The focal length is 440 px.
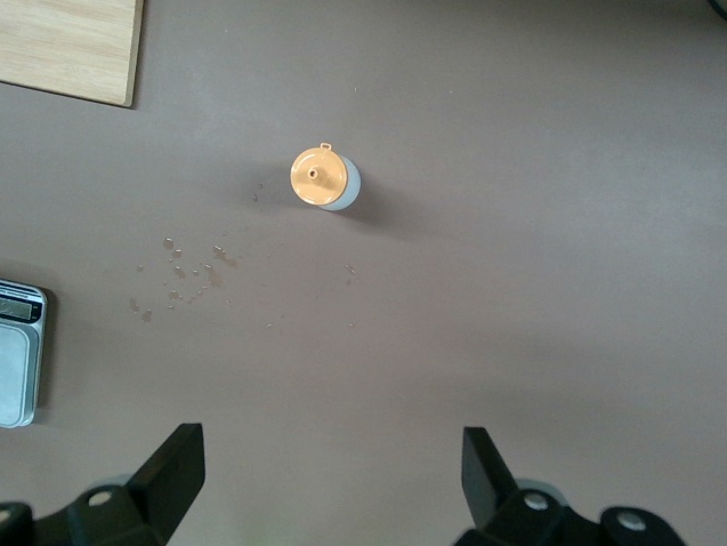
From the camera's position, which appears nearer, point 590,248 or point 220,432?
point 590,248

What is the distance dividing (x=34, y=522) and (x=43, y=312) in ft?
1.981

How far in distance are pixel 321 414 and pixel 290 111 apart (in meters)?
0.409

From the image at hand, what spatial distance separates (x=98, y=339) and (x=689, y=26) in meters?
0.862

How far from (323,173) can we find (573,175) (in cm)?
34.0

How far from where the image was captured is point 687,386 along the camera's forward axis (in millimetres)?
594

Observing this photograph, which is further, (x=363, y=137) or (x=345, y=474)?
(x=345, y=474)

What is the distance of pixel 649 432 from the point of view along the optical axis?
0.606 m

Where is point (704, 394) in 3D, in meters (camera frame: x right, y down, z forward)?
(0.467, 0.166, 0.596)

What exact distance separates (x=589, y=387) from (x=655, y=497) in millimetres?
195

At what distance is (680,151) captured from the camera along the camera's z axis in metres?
0.548

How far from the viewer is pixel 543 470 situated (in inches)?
24.40

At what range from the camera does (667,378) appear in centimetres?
59.4

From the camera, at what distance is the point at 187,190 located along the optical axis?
1.899 feet

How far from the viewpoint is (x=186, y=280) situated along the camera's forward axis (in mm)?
599

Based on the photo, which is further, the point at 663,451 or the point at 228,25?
the point at 663,451

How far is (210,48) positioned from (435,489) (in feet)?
2.186

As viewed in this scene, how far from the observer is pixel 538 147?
0.554 metres

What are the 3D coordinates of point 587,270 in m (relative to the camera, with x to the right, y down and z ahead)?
(0.294, -0.004, 0.576)

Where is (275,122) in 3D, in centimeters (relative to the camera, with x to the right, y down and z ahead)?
(-11.2, -19.1, 56.1)

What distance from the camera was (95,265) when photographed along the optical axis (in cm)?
59.9
